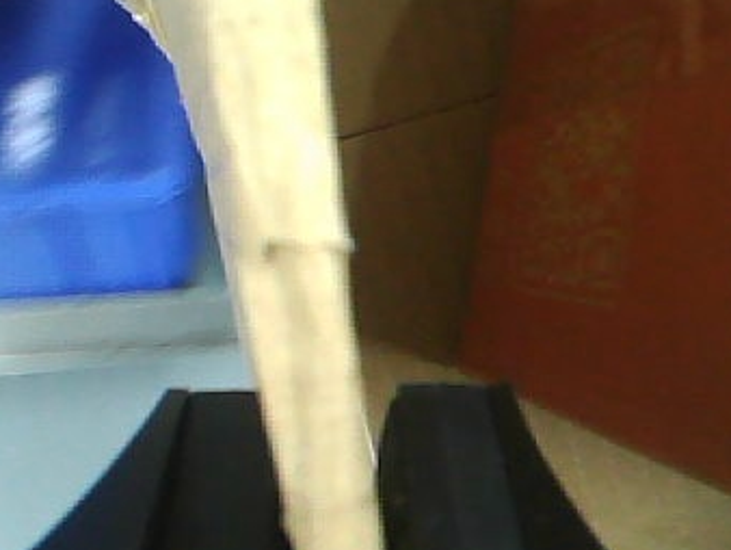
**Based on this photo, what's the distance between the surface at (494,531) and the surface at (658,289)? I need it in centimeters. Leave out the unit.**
13.8

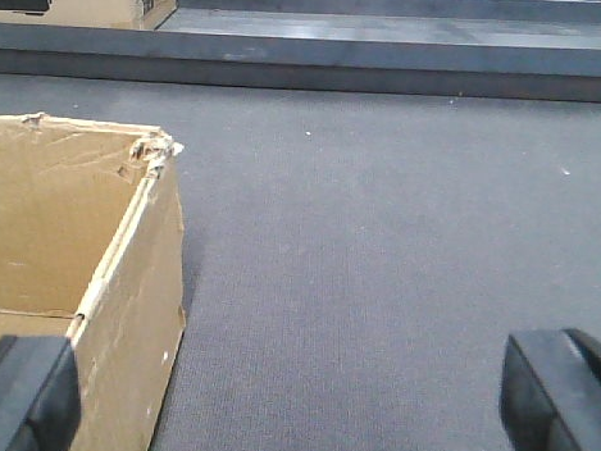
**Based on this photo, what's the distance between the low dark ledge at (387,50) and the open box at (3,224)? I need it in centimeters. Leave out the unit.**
59.4

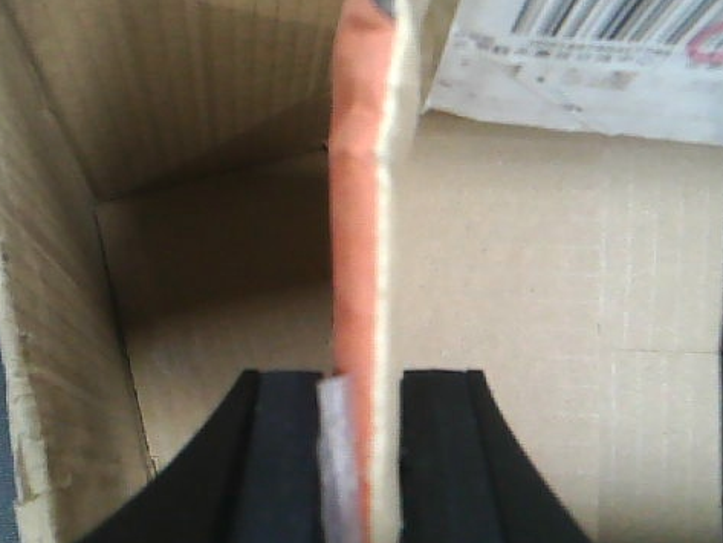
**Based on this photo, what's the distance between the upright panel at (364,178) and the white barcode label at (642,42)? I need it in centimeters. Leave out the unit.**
9.2

